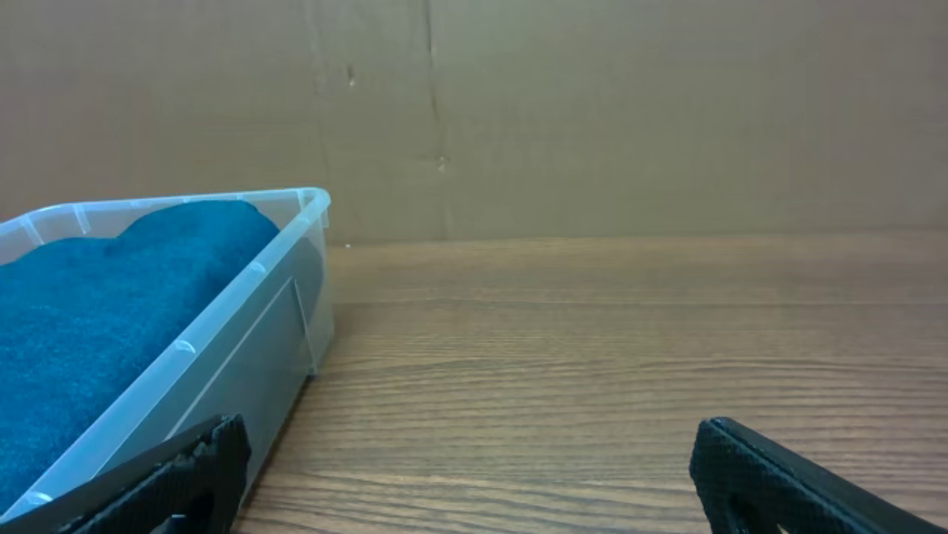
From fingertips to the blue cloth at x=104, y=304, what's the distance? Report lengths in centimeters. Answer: From the fingertips, the distance to the blue cloth at x=104, y=304 comes to 26.3 cm.
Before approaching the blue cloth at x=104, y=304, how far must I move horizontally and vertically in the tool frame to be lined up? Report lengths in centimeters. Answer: To line the gripper up with the blue cloth at x=104, y=304 in its own frame, it should move 20.3 cm left and 5.8 cm down.
